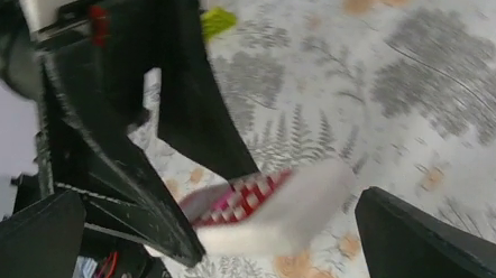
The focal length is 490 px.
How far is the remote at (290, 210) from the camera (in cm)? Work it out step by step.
Physical size: about 7.3 cm
Edges: (194, 231), (348, 198)
Size in the image = sqrt((348 - 194)^2 + (231 - 198)^2) = 157 px
Depth = focal length * physical size / size in the image = 490 * 7.3 / 157 = 22.8 cm
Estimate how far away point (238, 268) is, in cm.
44.1
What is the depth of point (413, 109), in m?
0.355
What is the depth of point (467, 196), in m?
0.305
